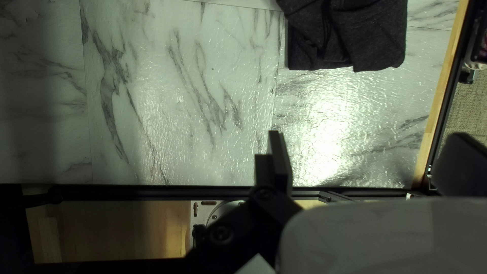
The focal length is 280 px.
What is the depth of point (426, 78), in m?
0.512
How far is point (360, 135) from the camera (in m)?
0.528
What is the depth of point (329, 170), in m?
0.540
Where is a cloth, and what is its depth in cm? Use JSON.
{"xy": [347, 32], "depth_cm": 39.9}
